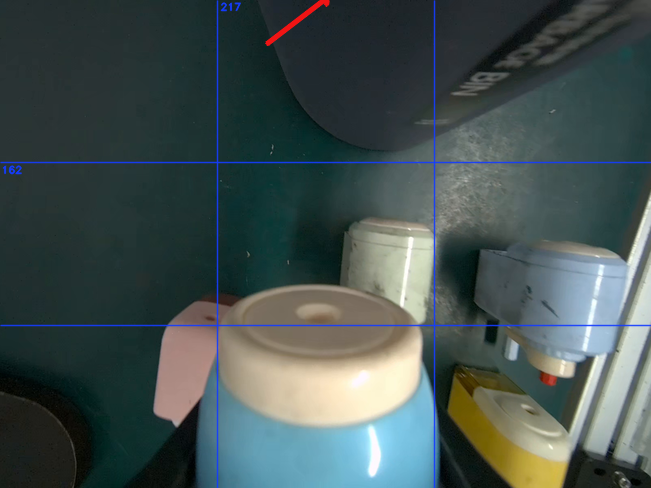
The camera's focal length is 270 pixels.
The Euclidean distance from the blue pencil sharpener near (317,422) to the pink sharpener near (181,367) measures 16.4 centimetres.
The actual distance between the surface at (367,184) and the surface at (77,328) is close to 30.5 centimetres.
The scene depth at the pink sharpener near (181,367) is 18.1 centimetres.
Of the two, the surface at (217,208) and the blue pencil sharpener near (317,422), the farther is the surface at (217,208).
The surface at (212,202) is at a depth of 24.8 centimetres.
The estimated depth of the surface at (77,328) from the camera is 25.5 centimetres.
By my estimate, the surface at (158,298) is 25.4 centimetres from the camera.
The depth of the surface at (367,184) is 25.0 centimetres.
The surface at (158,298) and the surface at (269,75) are 21.9 centimetres apart.
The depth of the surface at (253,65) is 23.8 centimetres.
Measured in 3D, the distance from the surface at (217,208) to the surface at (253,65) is 12.4 centimetres.
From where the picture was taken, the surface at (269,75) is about 23.9 centimetres away.
